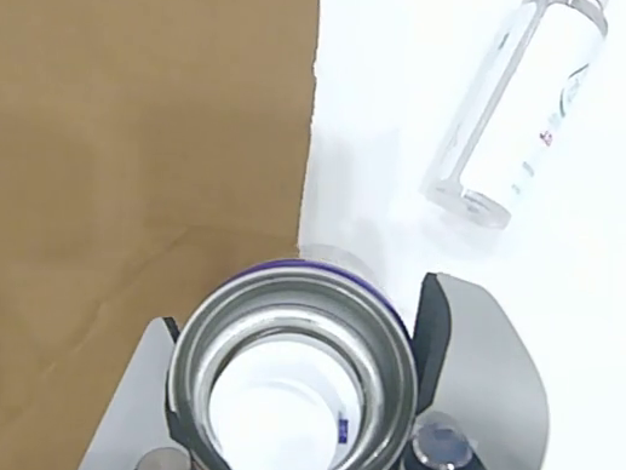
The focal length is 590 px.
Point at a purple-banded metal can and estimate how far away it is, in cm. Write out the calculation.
Pixel: (241, 339)
Opposite edges: (166, 384), (415, 384)
Apparent size = 415 - 166 = 249 px
Actual size ≈ 4.2 cm
Depth = focal length * actual size / apparent size = 590 * 4.2 / 249 = 10.0 cm
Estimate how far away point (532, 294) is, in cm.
28.3
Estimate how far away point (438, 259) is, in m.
0.287
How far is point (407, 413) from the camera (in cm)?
9.2
